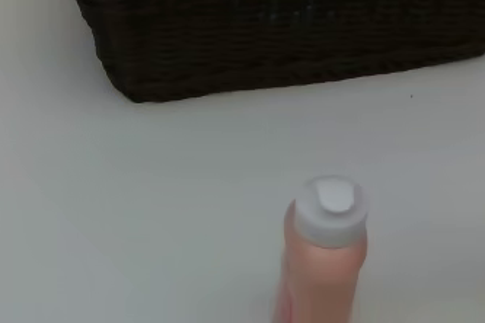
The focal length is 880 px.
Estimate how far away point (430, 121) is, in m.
0.542
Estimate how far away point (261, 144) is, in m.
0.535
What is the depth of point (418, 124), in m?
0.540
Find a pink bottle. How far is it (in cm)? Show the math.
Location: (326, 220)
Endpoints: (282, 277), (356, 285)
Apparent size = sqrt((356 - 282)**2 + (285 - 277)**2) = 74 px
Real size ~ 3.0 cm
Distance = focal length * real size / apparent size = 880 * 3.0 / 74 = 35.7 cm
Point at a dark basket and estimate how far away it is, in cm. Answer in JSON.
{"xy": [329, 3], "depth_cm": 51.2}
